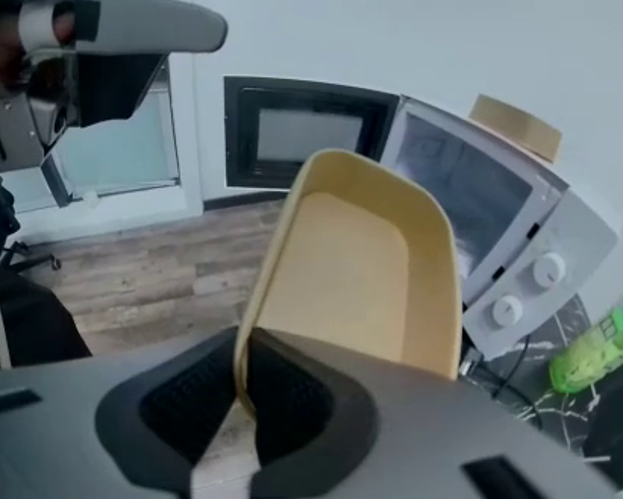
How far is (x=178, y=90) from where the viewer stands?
0.775 meters

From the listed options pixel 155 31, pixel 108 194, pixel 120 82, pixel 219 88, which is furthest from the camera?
pixel 108 194

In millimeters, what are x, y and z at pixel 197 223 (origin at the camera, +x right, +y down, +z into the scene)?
(-698, -149, 1286)

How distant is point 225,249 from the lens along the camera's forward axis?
1.219 metres

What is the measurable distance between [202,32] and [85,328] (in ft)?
4.031

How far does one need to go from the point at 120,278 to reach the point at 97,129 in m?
0.931

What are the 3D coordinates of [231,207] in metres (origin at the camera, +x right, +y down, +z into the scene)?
(-0.538, -0.284, 1.459)

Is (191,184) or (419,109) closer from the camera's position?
(419,109)

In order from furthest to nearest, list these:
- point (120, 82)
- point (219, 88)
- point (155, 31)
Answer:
point (219, 88), point (120, 82), point (155, 31)

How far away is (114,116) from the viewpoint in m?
0.102

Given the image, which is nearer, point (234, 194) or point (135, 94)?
point (135, 94)

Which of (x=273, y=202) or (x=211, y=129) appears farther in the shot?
(x=273, y=202)

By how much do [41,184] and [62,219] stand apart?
12.22 inches

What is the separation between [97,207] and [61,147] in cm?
46.7

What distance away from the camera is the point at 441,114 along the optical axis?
34.5cm

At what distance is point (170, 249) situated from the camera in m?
1.109

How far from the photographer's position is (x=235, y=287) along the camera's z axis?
109.0cm

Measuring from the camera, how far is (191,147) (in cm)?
101.3

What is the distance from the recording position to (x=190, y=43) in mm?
73

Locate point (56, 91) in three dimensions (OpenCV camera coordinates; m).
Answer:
(-0.143, -0.089, 0.058)

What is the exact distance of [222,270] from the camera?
1130 millimetres

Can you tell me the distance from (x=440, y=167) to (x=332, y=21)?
3.429 feet

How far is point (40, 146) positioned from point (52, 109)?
0.026m
